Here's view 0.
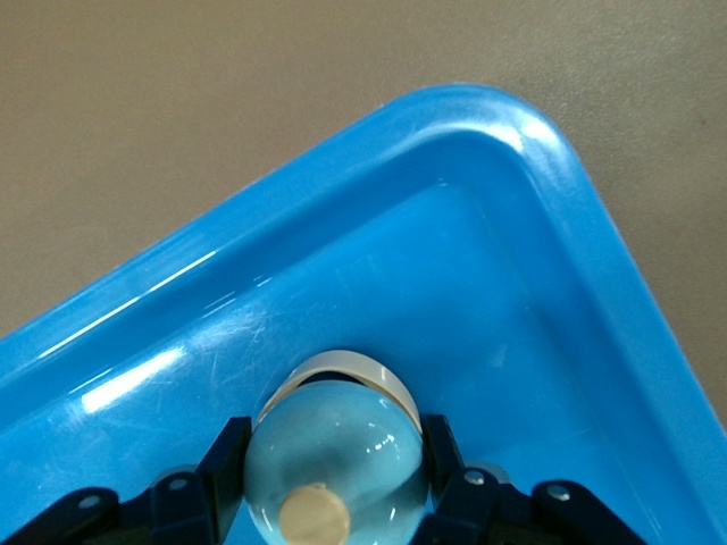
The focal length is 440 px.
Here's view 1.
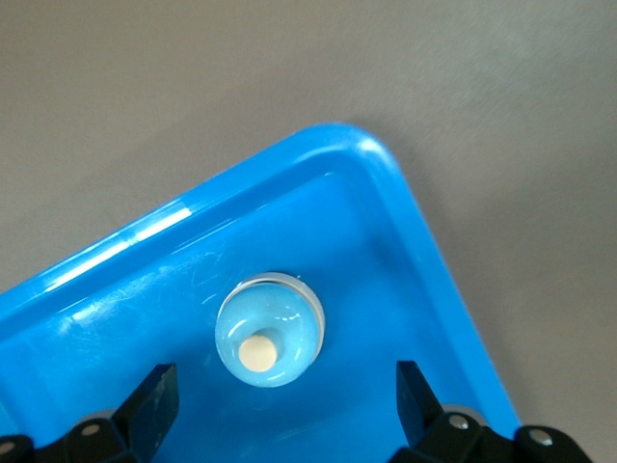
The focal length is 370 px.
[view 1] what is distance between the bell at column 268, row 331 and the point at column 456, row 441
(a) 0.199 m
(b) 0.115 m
(b)
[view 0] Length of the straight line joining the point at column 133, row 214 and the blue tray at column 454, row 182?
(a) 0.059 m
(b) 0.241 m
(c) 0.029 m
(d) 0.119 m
(d)
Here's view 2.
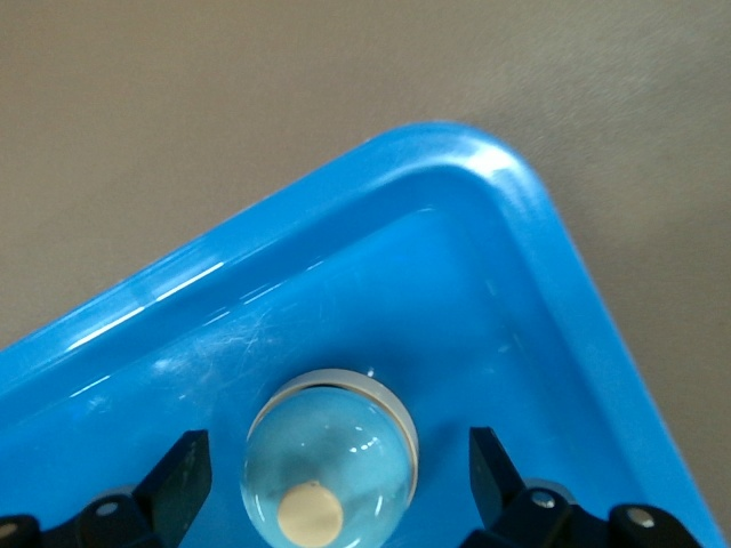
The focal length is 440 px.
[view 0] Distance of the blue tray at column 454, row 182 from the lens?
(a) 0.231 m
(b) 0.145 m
(b)
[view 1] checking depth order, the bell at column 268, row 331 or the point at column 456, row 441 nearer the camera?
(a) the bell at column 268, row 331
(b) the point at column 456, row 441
(b)
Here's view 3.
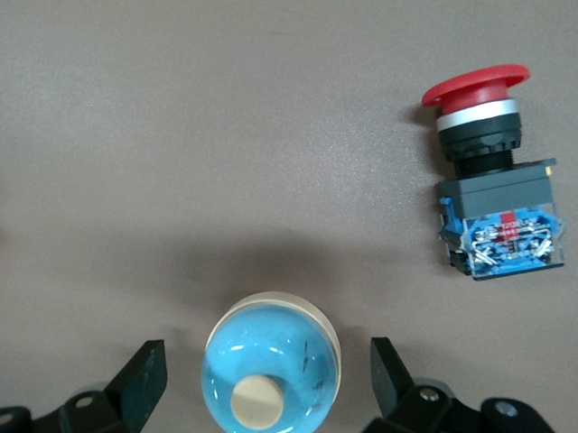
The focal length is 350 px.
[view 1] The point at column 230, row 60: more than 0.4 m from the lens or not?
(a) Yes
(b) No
(b)
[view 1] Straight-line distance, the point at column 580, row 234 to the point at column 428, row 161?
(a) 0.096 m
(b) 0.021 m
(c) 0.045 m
(a)
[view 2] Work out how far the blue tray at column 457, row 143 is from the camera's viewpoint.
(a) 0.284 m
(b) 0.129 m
(b)
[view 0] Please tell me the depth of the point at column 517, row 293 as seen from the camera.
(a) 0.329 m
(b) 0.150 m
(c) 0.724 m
(b)
